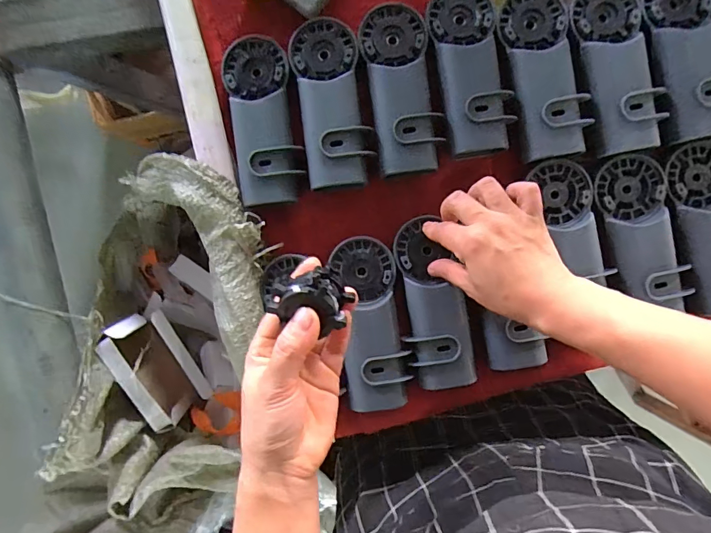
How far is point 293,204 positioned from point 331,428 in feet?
0.696

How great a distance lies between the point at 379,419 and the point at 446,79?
33.1 cm

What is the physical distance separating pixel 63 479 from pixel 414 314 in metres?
0.680

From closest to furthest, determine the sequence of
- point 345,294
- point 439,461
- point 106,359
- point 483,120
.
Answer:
point 345,294, point 483,120, point 439,461, point 106,359

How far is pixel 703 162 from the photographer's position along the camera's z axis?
0.398 metres

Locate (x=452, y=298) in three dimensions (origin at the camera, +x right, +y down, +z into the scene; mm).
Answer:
(91, 30, 392)

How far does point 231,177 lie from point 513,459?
0.361 m

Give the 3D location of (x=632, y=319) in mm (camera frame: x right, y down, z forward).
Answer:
(180, 35, 271)

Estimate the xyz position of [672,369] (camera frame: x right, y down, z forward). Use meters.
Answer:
(0.194, 0.063, 0.255)

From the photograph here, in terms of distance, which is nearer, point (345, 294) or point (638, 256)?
point (345, 294)

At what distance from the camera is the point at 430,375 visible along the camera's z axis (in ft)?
1.278

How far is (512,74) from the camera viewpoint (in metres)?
0.391

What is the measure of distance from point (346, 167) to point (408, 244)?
0.095 m

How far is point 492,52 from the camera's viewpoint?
391 millimetres

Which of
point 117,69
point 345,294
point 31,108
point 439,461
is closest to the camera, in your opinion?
point 345,294

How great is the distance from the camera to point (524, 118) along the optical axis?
0.387m

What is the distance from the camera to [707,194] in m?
0.400

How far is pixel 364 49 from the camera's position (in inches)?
15.60

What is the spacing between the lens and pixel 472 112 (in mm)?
380

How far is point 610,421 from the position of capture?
0.475 metres

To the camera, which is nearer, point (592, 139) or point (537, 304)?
point (537, 304)

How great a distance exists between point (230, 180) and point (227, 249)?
6.7 centimetres

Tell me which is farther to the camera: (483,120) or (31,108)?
(31,108)
